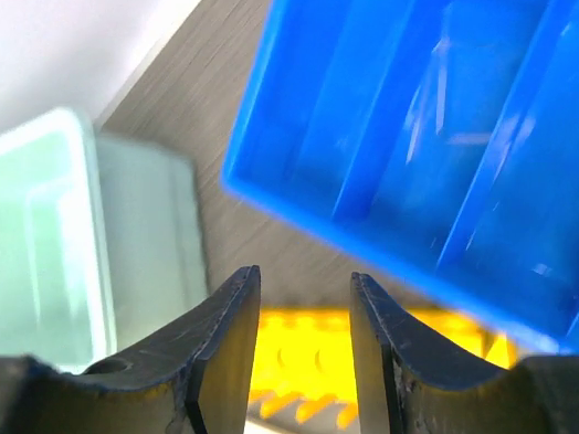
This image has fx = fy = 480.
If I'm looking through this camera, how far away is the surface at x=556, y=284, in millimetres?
312

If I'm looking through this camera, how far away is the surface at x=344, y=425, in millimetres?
390

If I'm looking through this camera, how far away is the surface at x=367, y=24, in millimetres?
389

